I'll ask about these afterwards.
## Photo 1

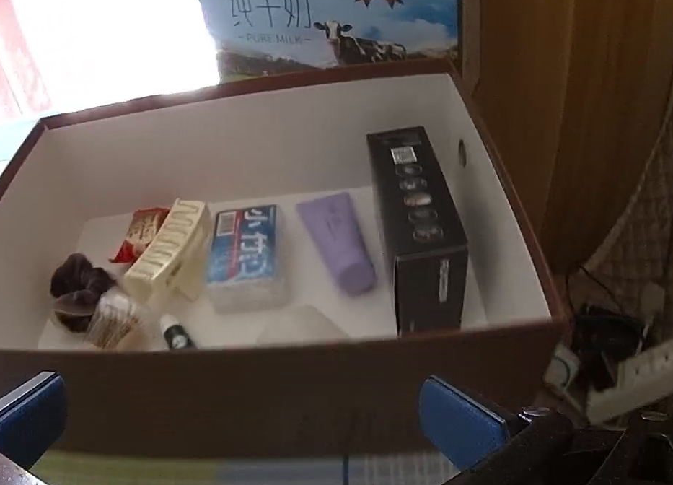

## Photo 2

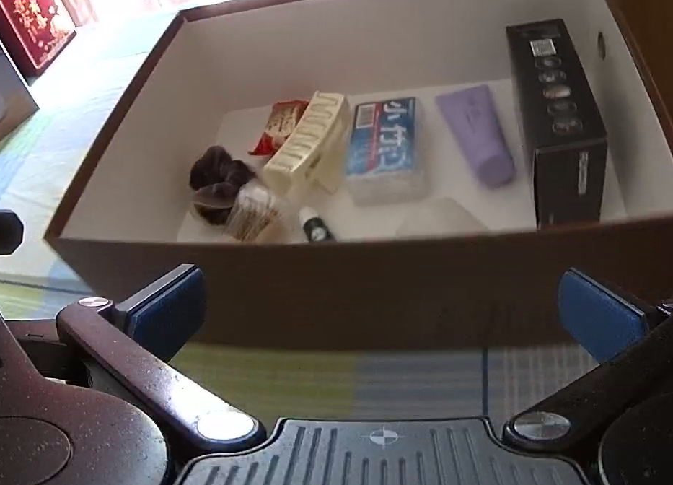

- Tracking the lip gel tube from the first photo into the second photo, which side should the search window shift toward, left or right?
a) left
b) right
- b
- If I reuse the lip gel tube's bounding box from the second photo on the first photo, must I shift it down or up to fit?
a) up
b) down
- b
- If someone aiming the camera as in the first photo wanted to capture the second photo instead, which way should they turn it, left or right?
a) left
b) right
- a
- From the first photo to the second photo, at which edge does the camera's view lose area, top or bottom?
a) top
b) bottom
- a
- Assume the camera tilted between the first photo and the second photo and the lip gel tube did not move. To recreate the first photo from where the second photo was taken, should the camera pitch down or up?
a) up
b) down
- a
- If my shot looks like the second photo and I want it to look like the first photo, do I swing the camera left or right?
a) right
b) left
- a
